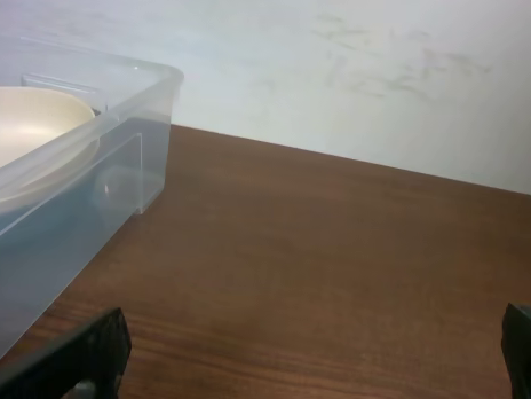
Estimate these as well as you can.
Should the hand be moved left or right to match up with the container at (x=8, y=296)?
Left.
Robot, how far forward along the gripper's axis is the container at (x=8, y=296) from your fingertips?
0.105 m more.
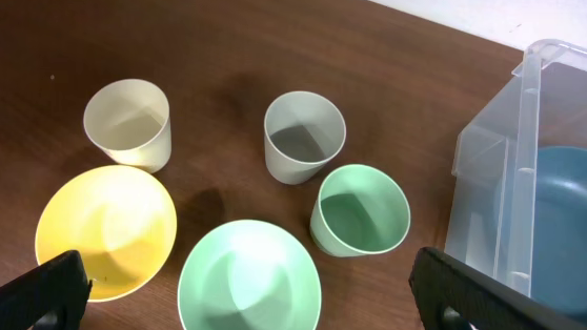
Should the hand be moved left or right to match up with the yellow bowl at (x=108, y=220)?
Left.
Robot, how far forward along the gripper's axis is the yellow bowl at (x=108, y=220) from your fingertips?
0.208 m more.
